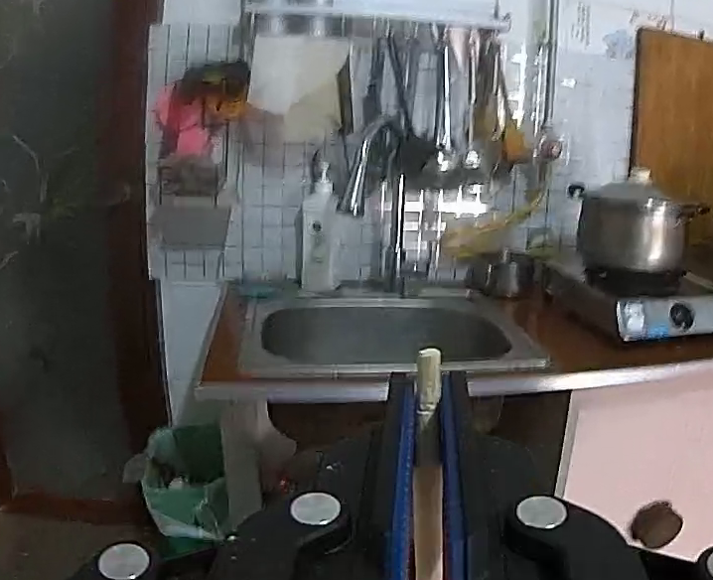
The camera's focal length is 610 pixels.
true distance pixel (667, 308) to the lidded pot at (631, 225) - 180 mm.
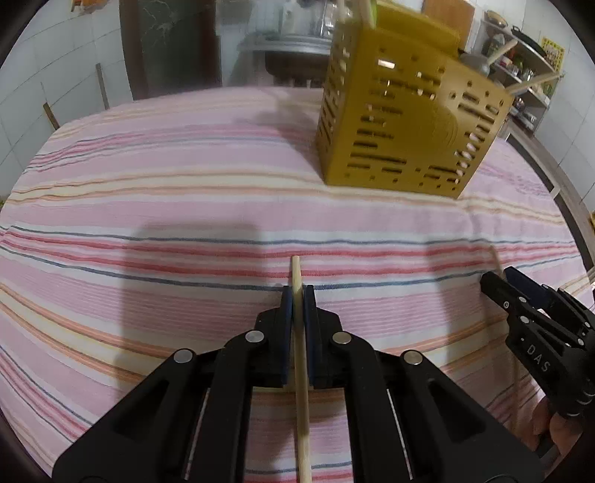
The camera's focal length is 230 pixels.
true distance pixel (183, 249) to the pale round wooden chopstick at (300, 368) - 100 mm.
